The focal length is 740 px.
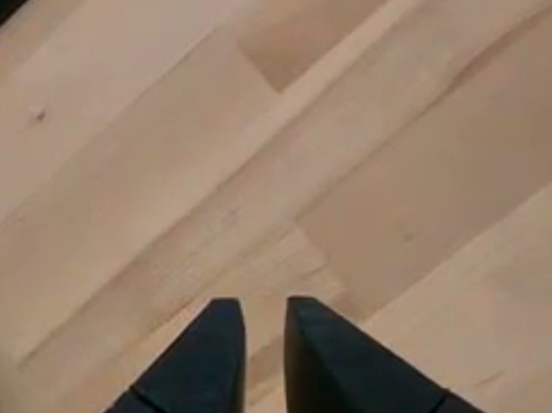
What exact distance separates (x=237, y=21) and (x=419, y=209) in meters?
0.117

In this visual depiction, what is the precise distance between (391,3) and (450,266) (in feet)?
0.352

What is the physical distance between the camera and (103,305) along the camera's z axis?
30.1 centimetres

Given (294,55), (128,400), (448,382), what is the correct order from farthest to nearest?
(294,55)
(448,382)
(128,400)

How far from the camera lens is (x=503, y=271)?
25.1 centimetres

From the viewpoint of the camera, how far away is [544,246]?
25.0 cm

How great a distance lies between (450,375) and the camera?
0.811 feet

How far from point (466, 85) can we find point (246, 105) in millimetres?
86

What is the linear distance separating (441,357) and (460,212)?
0.163 feet

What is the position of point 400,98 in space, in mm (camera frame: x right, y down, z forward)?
(45, -40, 282)

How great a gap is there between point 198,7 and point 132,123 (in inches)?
2.37

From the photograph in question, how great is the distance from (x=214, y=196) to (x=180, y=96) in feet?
0.169

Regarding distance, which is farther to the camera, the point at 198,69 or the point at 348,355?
the point at 198,69

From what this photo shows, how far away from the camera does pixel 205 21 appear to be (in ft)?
1.068

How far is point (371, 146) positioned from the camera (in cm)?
28.0

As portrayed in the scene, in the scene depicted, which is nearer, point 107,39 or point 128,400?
point 128,400

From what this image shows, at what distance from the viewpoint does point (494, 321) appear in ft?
0.812

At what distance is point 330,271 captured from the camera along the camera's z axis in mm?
271

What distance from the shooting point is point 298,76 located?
30.0cm

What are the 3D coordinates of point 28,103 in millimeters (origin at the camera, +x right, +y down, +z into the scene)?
(-122, -51, 350)

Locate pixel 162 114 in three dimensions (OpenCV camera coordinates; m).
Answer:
(-0.050, -0.040, 0.319)

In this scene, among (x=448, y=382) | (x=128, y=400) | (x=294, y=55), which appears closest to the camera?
(x=128, y=400)

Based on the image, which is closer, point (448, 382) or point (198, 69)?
point (448, 382)
